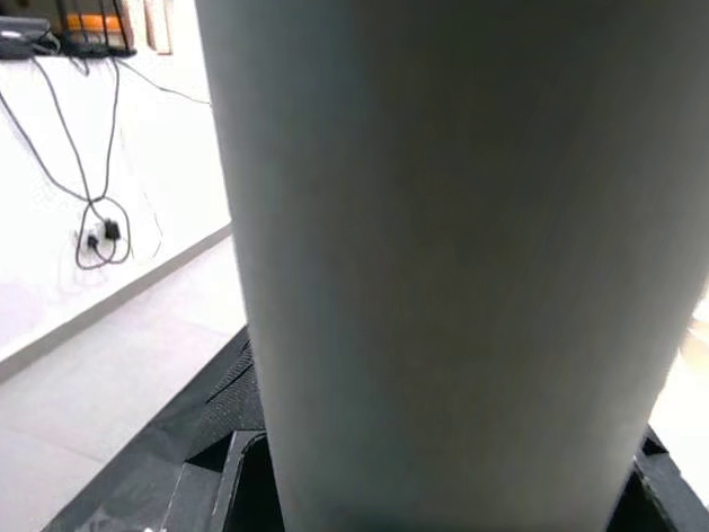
1. Depth estimate for the surface at (548, 300), please. Give it in inches. Roughly is fine.
about 2 in
2. Give me the range from the camera to the surface at (231, 400). Give it in inches. Roughly is fine.
about 3 in
3. Quick one: depth of the surface at (104, 489) (inches)? Roughly is fine.
about 10 in
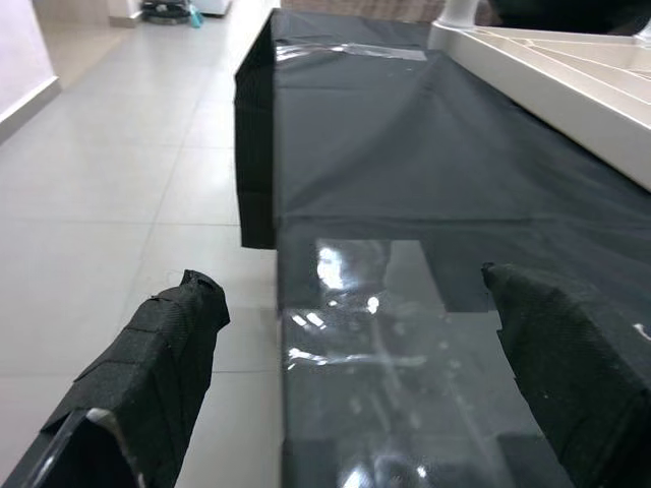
4. Depth estimate for the surface at (355, 353), please. Give it in inches. Roughly is fine.
about 7 in
5. Give me the range from the camera to the surface at (546, 302). Give it in inches. Roughly is fine.
about 3 in
6. Quick one: depth of the surface at (573, 131) (inches)? Roughly is fine.
about 15 in
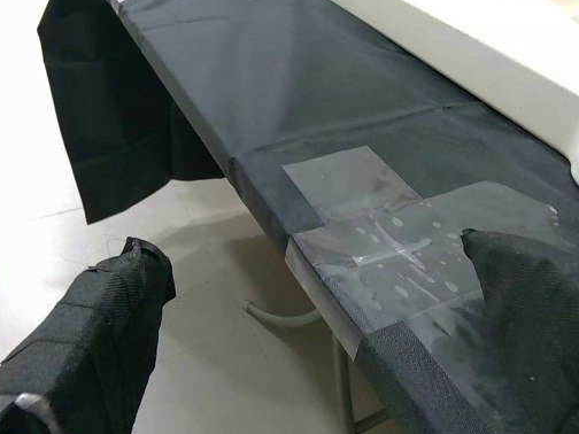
7. Depth estimate for the surface at (215, 358), please. Give it in inches. Roughly is fine.
about 37 in
8. Give me the range from the camera to the surface at (404, 339). Give it in inches. Roughly is fine.
about 7 in
9. Quick one: depth of the surface at (430, 286) (inches)? Roughly is fine.
about 8 in
